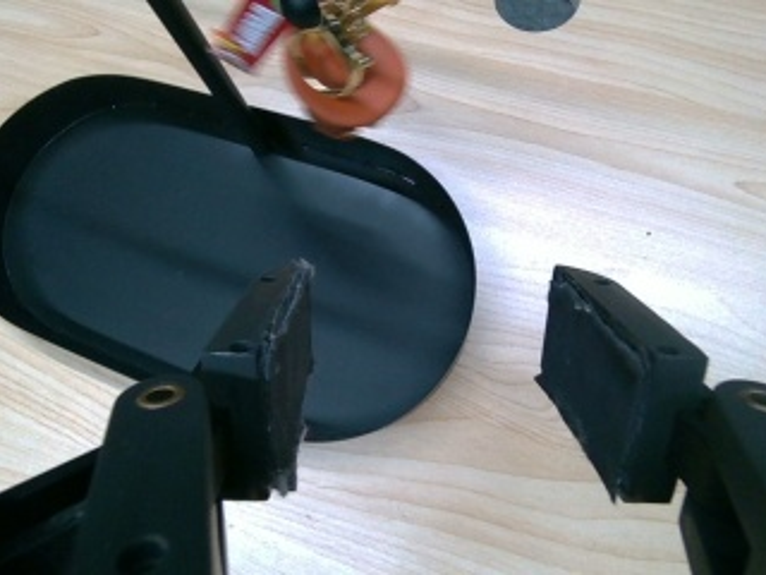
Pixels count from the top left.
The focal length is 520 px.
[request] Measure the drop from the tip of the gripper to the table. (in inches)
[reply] The tips are 6in up.
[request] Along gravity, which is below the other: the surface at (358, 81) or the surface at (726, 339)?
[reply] The surface at (726, 339) is lower.
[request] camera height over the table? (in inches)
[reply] The camera is at 11in.
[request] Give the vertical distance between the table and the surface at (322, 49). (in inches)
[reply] Its height is 5in.
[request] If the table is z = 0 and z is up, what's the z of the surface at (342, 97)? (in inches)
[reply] Its height is 4in.
